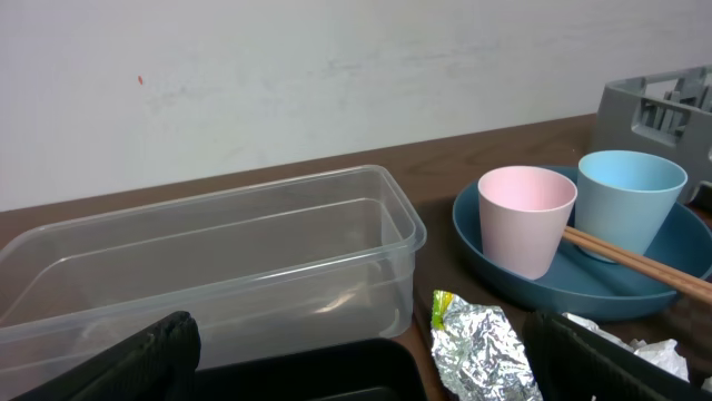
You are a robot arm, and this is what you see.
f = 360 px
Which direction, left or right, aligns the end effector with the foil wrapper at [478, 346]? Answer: Right
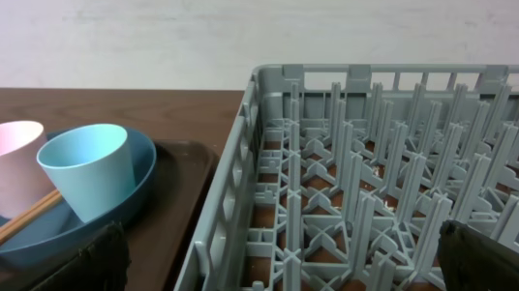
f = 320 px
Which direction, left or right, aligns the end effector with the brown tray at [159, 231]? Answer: Left
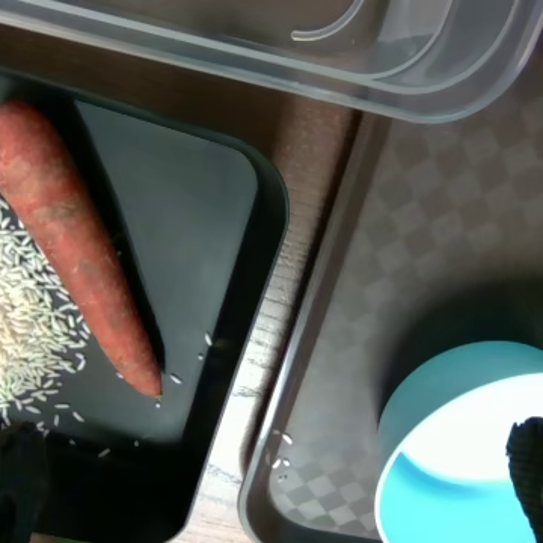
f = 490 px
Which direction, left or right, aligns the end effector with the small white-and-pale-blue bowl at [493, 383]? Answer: Right
